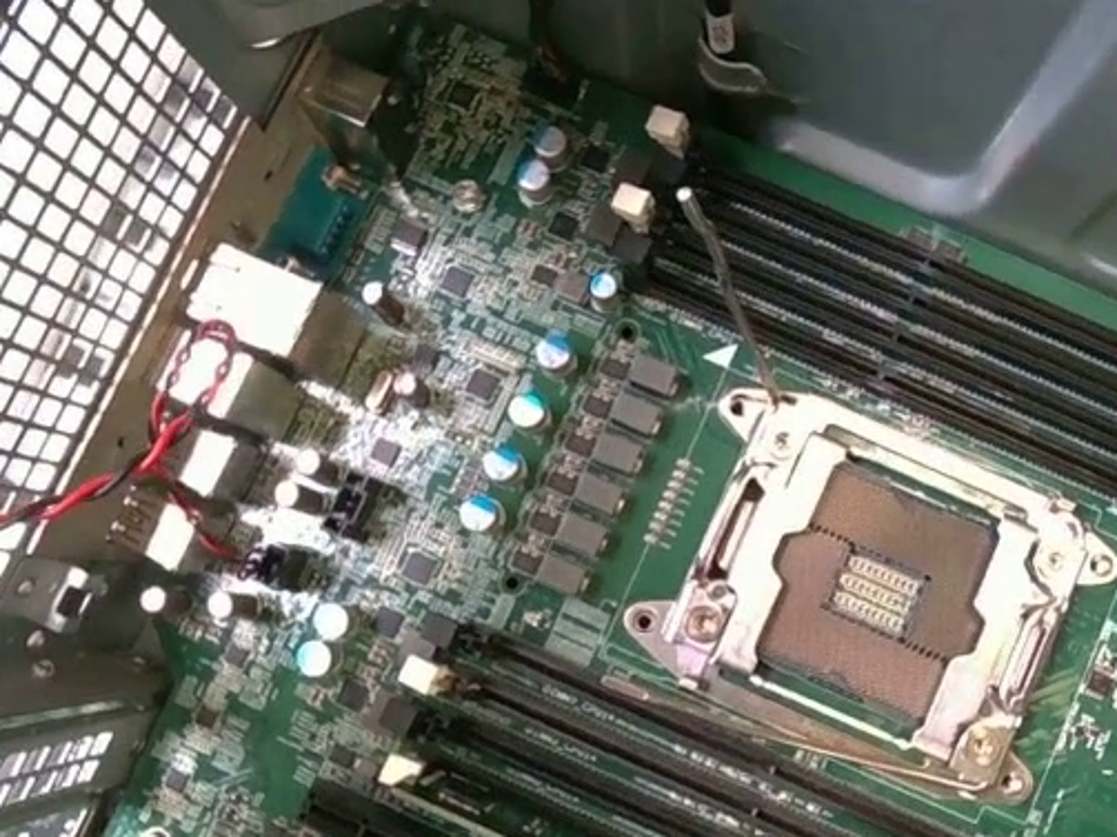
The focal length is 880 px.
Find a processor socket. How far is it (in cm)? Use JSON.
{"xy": [876, 589], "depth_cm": 20.7}
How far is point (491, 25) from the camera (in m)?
0.217
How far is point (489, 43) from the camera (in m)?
0.220
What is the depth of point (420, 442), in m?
0.210
